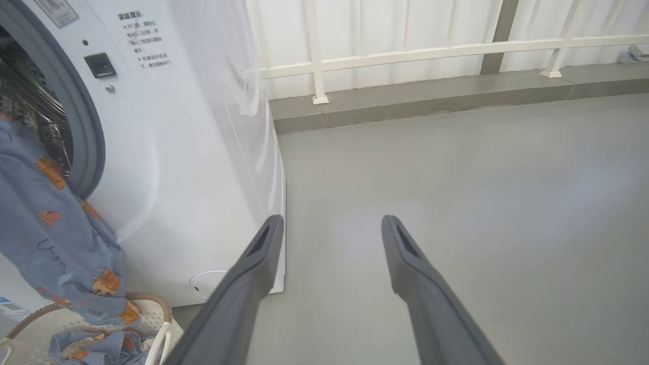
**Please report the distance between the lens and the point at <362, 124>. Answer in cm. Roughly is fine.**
106

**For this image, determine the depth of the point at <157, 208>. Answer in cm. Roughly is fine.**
34

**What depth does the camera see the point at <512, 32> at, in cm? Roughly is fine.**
105

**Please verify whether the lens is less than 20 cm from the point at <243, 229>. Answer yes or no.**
No.

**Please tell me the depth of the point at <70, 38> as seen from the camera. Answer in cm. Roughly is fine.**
22

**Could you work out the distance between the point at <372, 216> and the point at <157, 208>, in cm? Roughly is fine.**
49

